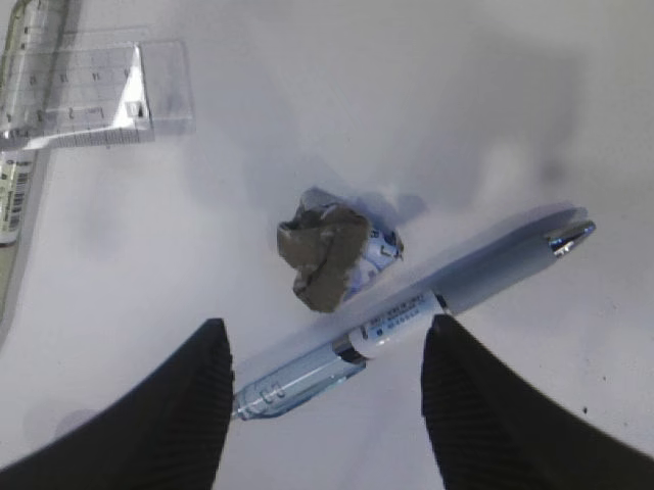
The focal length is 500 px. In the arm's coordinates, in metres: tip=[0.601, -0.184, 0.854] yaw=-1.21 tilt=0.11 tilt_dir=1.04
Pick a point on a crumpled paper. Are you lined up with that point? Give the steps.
Crumpled paper: at (329, 254)
Going straight down, the gripper lands at: (329, 270)
Error right in the image ~ 0.000 m
Error up in the image ~ 0.005 m
Image right, in the arm's axes = (cos(yaw), sin(yaw)) = (cos(-1.21), sin(-1.21)) = (0.353, -0.936)
Image up, in the arm's axes = (-sin(yaw), cos(yaw)) = (0.936, 0.353)
Move = error right * image right + error up * image up = 0.000 * (0.353, -0.936) + 0.005 * (0.936, 0.353) = (0.005, 0.002) m
Goal = tip + move = (0.601, -0.184) + (0.005, 0.002) = (0.606, -0.182) m
Length of the move = sqrt(0.005**2 + 0.002**2) = 0.005 m
Lined up (within 0.02 m)? 0.005 < 0.02, so yes
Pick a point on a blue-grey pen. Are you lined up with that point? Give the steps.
Blue-grey pen: at (410, 313)
Going straight down, the gripper lands at: (329, 270)
Error right in the image ~ 0.027 m
Error up in the image ~ -0.021 m
Image right, in the arm's axes = (cos(yaw), sin(yaw)) = (cos(-1.21), sin(-1.21)) = (0.353, -0.936)
Image up, in the arm's axes = (-sin(yaw), cos(yaw)) = (0.936, 0.353)
Move = error right * image right + error up * image up = 0.027 * (0.353, -0.936) + (-0.021) * (0.936, 0.353) = (-0.010, -0.033) m
Goal = tip + move = (0.601, -0.184) + (-0.010, -0.033) = (0.591, -0.217) m
Length of the move = sqrt((-0.010)**2 + (-0.033)**2) = 0.034 m
Lined up (within 0.02 m)? 0.034 >= 0.02, so no
